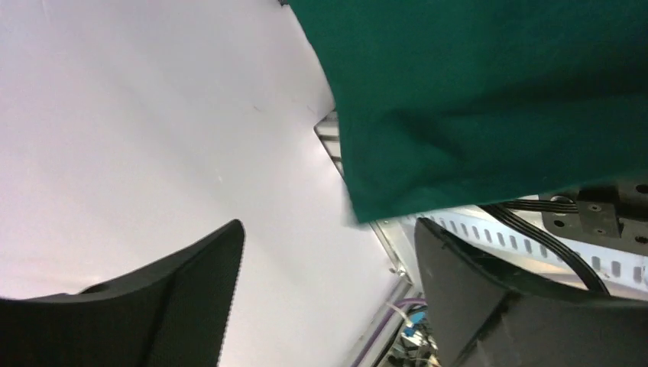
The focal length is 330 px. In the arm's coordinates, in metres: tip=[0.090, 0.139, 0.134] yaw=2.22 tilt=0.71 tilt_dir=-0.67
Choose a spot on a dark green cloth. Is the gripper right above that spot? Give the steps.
Dark green cloth: at (488, 99)
Going straight down, the gripper lands at: (456, 85)
Offset right in the picture ≈ 0.020 m
Offset up in the picture ≈ 0.001 m
Picture right, in the arm's axes = (cos(yaw), sin(yaw)) = (cos(2.22), sin(2.22)) = (-0.605, 0.797)
Picture up, in the arm's axes = (-sin(yaw), cos(yaw)) = (-0.797, -0.605)
Move = offset right * picture right + offset up * picture up = 0.020 * (-0.605, 0.797) + 0.001 * (-0.797, -0.605) = (-0.013, 0.015) m
Target = tip + move = (0.090, 0.139) + (-0.013, 0.015) = (0.077, 0.154) m
Length of the move = sqrt((-0.013)^2 + 0.015^2) = 0.01985 m
Lined up (within 0.02 m)? 0.01985 < 0.02, so yes
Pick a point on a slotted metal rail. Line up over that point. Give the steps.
Slotted metal rail: at (535, 243)
Going straight down, the gripper lands at: (456, 85)
Offset right in the picture ≈ 0.103 m
Offset up in the picture ≈ -0.103 m
Picture right, in the arm's axes = (cos(yaw), sin(yaw)) = (cos(2.22), sin(2.22)) = (-0.605, 0.797)
Picture up, in the arm's axes = (-sin(yaw), cos(yaw)) = (-0.797, -0.605)
Move = offset right * picture right + offset up * picture up = 0.103 * (-0.605, 0.797) + (-0.103) * (-0.797, -0.605) = (0.020, 0.144) m
Target = tip + move = (0.090, 0.139) + (0.020, 0.144) = (0.110, 0.283) m
Length of the move = sqrt(0.020^2 + 0.144^2) = 0.145 m
Lined up before moving (within 0.02 m)? 0.145 >= 0.02, so no
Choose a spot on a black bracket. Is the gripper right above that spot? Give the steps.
Black bracket: at (597, 216)
Going straight down, the gripper lands at: (456, 85)
Offset right in the picture ≈ 0.108 m
Offset up in the picture ≈ -0.039 m
Picture right, in the arm's axes = (cos(yaw), sin(yaw)) = (cos(2.22), sin(2.22)) = (-0.605, 0.797)
Picture up, in the arm's axes = (-sin(yaw), cos(yaw)) = (-0.797, -0.605)
Move = offset right * picture right + offset up * picture up = 0.108 * (-0.605, 0.797) + (-0.039) * (-0.797, -0.605) = (-0.034, 0.110) m
Target = tip + move = (0.090, 0.139) + (-0.034, 0.110) = (0.056, 0.249) m
Length of the move = sqrt((-0.034)^2 + 0.110^2) = 0.115 m
Lined up (within 0.02 m)? 0.115 >= 0.02, so no
